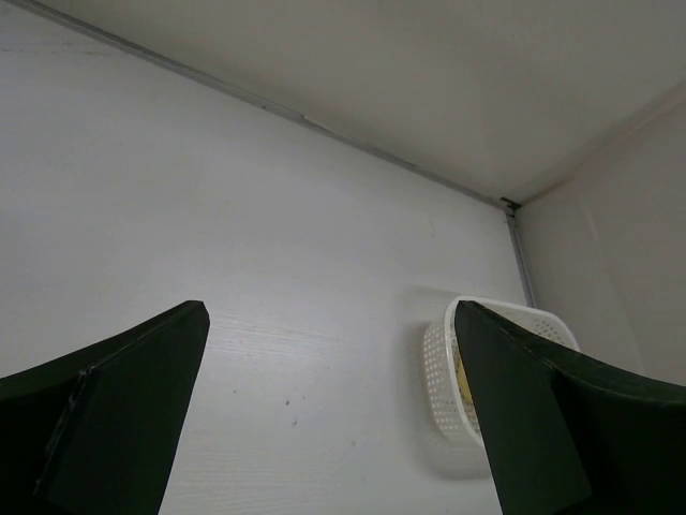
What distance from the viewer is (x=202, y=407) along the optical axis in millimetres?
477

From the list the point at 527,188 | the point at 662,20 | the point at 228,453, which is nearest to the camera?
the point at 228,453

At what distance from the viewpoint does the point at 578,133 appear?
2.791 ft

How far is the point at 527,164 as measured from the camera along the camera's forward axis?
0.935m

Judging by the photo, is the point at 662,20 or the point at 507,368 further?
the point at 662,20

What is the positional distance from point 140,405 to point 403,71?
0.715 meters

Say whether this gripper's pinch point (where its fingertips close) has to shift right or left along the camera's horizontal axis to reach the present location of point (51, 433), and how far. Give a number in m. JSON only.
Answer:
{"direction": "left", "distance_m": 0.046}

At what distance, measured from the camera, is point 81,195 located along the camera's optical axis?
50.2cm

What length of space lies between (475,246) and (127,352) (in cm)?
86.6

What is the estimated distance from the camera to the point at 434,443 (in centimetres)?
63.1

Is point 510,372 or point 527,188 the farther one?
point 527,188

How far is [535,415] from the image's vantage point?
0.090 meters

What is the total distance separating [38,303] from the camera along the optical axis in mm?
433

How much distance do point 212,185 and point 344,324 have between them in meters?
0.281

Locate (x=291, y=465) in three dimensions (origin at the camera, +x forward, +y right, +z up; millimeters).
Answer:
(504, -67, -243)

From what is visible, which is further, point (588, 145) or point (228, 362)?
point (588, 145)

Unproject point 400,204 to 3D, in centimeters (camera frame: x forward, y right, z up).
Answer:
(82.0, 10.6, 11.5)

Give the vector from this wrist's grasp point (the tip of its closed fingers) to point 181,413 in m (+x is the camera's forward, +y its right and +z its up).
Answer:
(-0.020, -0.045, -0.030)

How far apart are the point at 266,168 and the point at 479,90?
0.405 meters

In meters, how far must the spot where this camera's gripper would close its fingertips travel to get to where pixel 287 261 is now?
0.481

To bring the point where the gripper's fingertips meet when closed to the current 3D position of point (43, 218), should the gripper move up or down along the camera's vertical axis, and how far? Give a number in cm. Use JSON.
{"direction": "up", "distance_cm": 6.7}

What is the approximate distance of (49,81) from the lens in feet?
1.768

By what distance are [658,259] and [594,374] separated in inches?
35.22

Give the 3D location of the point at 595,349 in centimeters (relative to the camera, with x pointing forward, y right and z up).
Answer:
(85.3, 51.1, -17.6)

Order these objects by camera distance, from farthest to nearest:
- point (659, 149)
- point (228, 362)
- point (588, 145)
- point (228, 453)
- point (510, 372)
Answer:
1. point (588, 145)
2. point (659, 149)
3. point (228, 362)
4. point (228, 453)
5. point (510, 372)

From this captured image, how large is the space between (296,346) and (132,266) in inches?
9.05

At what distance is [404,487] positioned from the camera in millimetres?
574
